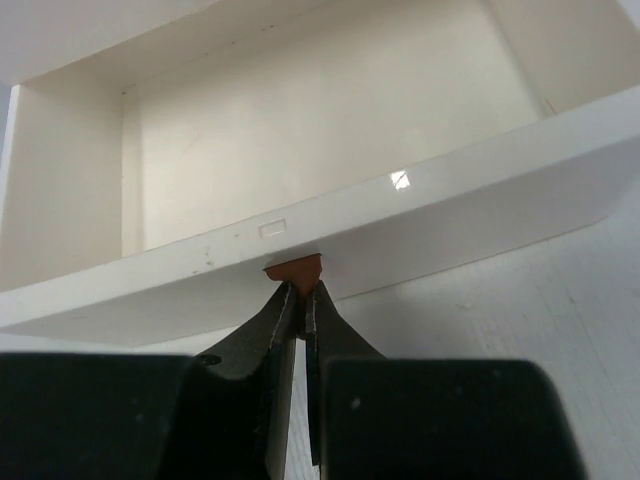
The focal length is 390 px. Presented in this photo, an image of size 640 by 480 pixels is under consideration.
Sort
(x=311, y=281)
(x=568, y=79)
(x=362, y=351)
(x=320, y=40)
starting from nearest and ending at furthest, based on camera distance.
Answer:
(x=362, y=351), (x=311, y=281), (x=568, y=79), (x=320, y=40)

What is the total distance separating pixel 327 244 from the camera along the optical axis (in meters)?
0.120

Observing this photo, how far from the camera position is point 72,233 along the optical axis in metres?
0.194

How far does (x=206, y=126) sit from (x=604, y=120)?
0.673 ft

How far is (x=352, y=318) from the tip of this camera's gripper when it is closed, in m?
0.042

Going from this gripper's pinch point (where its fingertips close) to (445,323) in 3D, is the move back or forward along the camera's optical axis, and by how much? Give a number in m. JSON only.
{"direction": "forward", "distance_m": 0.020}

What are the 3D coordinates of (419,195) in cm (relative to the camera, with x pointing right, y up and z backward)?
(2.8, 1.4, -11.0)

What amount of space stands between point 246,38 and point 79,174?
0.442 feet

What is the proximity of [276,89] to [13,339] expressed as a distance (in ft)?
0.719

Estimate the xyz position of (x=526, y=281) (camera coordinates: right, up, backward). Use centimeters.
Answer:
(8.8, -1.5, -16.6)

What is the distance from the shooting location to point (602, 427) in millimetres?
143

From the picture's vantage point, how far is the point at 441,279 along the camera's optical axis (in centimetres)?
17.6

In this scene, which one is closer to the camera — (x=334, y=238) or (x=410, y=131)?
(x=334, y=238)

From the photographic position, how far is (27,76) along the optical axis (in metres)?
0.179

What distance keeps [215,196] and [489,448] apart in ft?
0.698

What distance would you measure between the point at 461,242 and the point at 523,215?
0.074 feet

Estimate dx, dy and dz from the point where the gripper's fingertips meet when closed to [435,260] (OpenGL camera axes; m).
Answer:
(0.053, 0.011, -0.010)

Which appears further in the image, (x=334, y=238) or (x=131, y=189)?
(x=131, y=189)

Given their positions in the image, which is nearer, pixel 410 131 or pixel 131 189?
pixel 410 131

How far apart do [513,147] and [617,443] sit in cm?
11.8

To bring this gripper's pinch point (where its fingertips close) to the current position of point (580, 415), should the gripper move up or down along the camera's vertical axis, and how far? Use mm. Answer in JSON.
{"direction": "down", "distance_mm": 48}

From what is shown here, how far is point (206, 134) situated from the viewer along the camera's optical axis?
0.239 meters

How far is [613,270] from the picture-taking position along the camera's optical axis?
158 millimetres

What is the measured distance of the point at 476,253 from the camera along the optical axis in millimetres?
163

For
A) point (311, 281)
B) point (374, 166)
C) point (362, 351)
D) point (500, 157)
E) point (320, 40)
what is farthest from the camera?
point (320, 40)

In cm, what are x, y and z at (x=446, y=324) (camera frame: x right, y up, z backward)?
(5.5, -3.4, -16.9)

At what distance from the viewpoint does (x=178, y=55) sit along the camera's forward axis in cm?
25.4
